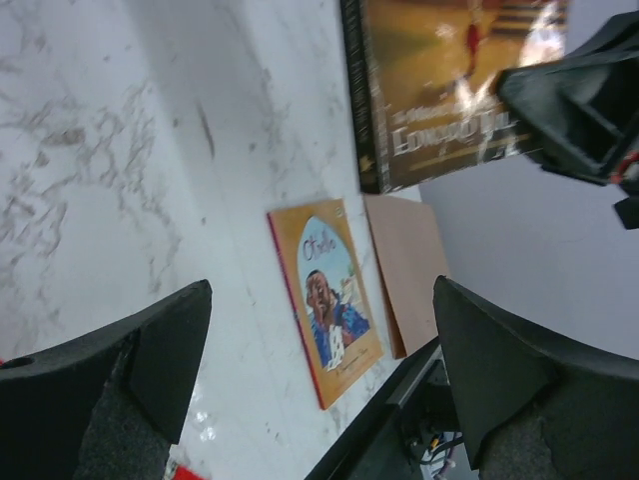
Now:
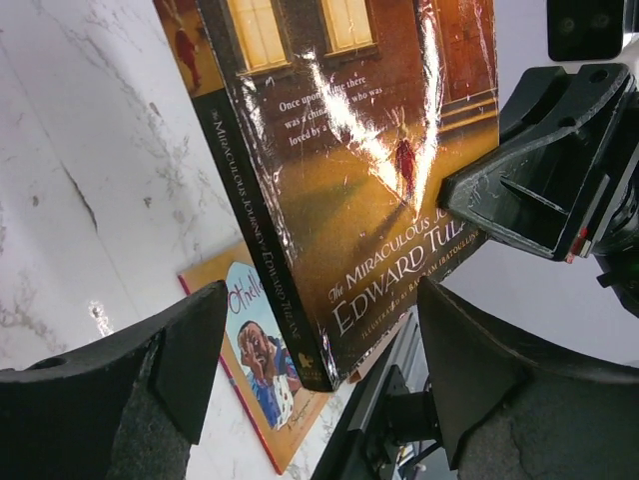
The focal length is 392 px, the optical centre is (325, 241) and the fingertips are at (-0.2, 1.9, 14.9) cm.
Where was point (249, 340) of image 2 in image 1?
[315, 286]
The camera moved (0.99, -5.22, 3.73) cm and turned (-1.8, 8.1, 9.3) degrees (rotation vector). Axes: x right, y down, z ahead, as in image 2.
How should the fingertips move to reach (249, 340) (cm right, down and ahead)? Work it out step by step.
Match in image 1: (315, 286)
Lens distortion: small
Without the rotation = (315, 286) rotated by (1.8, -8.1, -9.3) degrees = (266, 280)
Shift in y = 280 − 340 = -60 px
Pixels from centre = 280 − 241 = 39 px
Depth = (focal length × move down − pixels from centre × move ahead) / shift = (392 × (-5.22) − 39 × 3.73) / (-60) = (-2046.24 − 145.47) / (-60) = -2191.71 / (-60) = 36.5 cm
Right of the camera = (x − centre x) × depth / focal length = (249 − 325) × 36.5 / 392 = -7.1 cm
Down from the camera = (y − centre y) × depth / focal length = (340 − 241) × 36.5 / 392 = 9.2 cm
Offset = (right, down, depth) − fingertips = (-7.1, 9.2, 36.5) − (-0.2, 1.9, 14.9) = (-6.9, 7.3, 21.6) cm
Would the fingertips close on that exact spot? no
